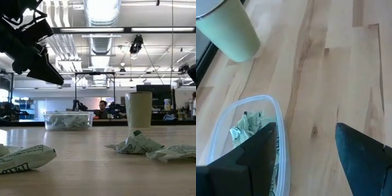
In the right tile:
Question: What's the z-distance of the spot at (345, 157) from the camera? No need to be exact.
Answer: ~9 cm

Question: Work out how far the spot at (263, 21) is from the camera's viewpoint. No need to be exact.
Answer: ~43 cm

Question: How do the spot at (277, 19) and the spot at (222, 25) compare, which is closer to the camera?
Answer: The spot at (222, 25)

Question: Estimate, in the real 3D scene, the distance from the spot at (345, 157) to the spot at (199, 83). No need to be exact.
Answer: ~38 cm

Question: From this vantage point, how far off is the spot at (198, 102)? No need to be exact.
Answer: ~35 cm

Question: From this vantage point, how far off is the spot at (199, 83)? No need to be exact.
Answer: ~38 cm

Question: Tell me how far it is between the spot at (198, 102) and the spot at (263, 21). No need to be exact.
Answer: ~24 cm

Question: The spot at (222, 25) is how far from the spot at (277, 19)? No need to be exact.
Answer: ~15 cm

